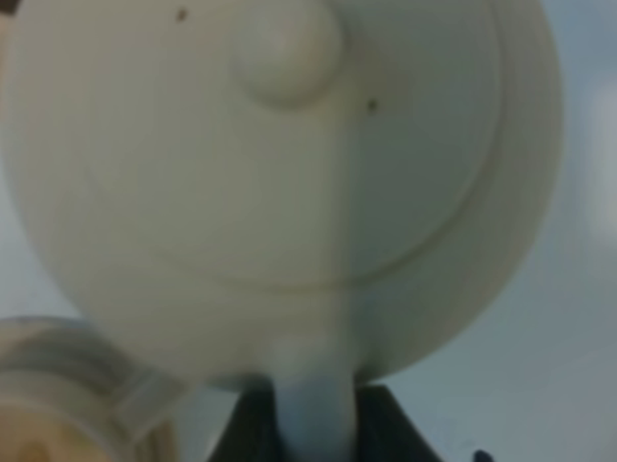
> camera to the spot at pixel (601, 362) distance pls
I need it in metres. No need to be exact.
0.23 metres
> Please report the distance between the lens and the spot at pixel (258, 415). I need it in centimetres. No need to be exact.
11 centimetres
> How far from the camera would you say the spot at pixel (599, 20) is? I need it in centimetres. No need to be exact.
25 centimetres
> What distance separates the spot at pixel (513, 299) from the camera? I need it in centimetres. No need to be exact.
23 centimetres
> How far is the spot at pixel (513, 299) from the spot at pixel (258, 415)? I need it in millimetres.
140 millimetres
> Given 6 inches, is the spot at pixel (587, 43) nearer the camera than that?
no
